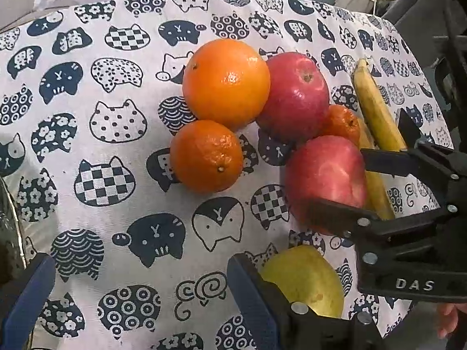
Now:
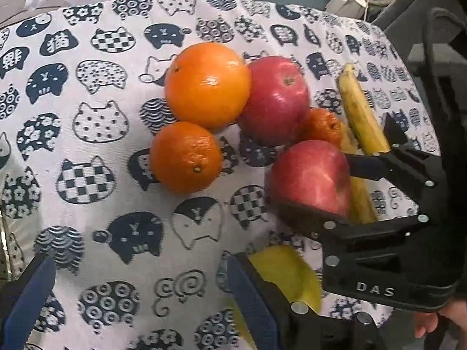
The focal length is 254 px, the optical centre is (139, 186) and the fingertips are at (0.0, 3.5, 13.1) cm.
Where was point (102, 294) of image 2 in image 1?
[123, 299]
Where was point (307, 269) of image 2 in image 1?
[327, 268]
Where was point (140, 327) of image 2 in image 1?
[161, 331]
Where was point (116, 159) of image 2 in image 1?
[135, 159]
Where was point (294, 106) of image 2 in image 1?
[313, 103]
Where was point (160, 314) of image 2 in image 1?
[181, 318]
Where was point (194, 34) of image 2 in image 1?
[209, 30]
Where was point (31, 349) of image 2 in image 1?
out of view
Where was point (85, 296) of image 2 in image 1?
[105, 301]
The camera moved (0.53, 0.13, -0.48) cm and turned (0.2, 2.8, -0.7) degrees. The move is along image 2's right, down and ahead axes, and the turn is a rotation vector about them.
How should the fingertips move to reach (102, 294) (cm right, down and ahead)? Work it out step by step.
Same point in image 1: (123, 299)
Lens distortion: small
Corrected for the turn = (123, 299) rotated by (-0.2, -2.8, 0.7) degrees = (109, 300)
Parallax in x = 109 - 102 = 7 px, too small to triangulate
Depth ≈ 15.6 cm
Right of the camera ≈ -2.4 cm
Down from the camera ≈ 7.1 cm
From the fingertips = (right, down, depth) - fingertips = (-2.4, 7.1, 15.6) - (0.0, 3.5, 13.1) = (-2.4, 3.6, 2.5) cm
Would the fingertips close on that exact spot? no
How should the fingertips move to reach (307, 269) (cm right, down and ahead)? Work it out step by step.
Same point in image 1: (327, 268)
Lens distortion: too large to triangulate
Depth ≈ 13.4 cm
Right of the camera ≈ 11.0 cm
Down from the camera ≈ 5.4 cm
From the fingertips = (right, down, depth) - fingertips = (11.0, 5.4, 13.4) - (0.0, 3.5, 13.1) = (11.0, 1.9, 0.3) cm
Would the fingertips close on that exact spot? no
